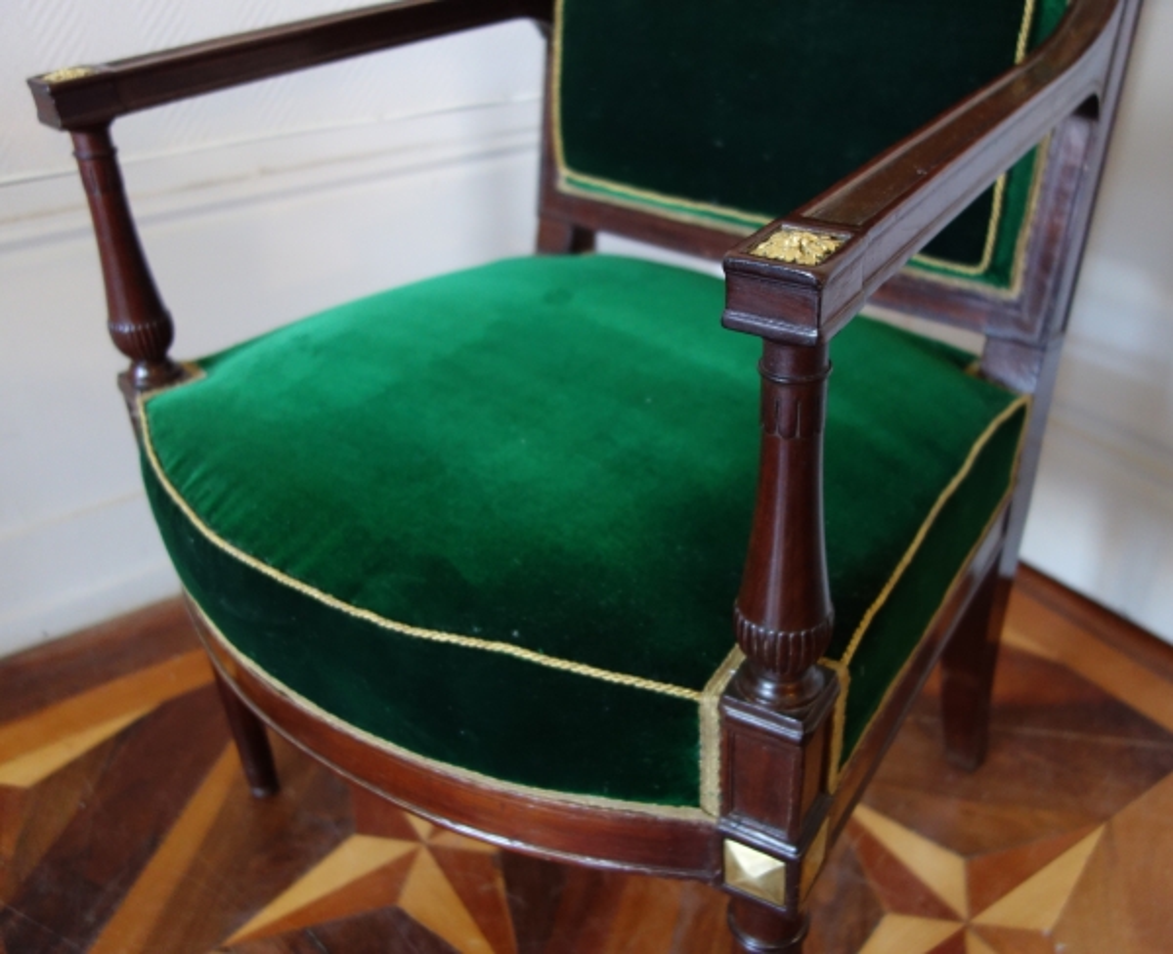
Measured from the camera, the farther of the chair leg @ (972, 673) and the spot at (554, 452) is the chair leg @ (972, 673).
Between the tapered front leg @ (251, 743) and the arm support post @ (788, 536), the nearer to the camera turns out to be the arm support post.
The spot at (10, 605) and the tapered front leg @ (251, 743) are 0.42 meters apart.
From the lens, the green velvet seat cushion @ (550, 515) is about 1.05 meters away.
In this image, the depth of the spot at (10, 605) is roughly 1.73 meters.
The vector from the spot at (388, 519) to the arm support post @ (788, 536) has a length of 0.30 meters.
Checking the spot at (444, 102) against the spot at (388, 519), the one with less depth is the spot at (388, 519).
